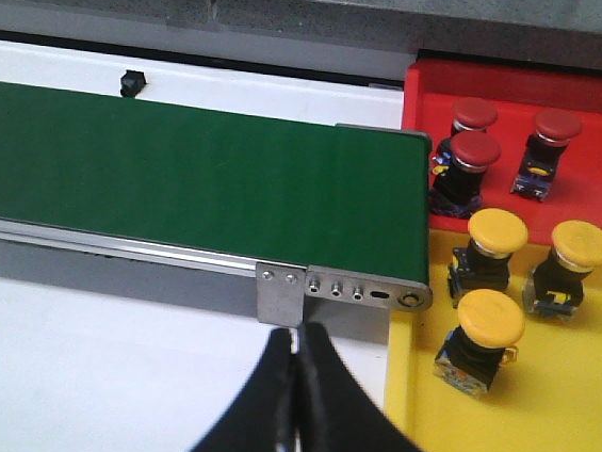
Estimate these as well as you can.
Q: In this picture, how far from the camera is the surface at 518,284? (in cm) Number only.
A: 41.5
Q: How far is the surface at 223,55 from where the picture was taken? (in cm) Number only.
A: 61.5
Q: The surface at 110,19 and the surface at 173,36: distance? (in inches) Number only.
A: 2.9
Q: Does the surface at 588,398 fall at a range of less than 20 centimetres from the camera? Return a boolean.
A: false
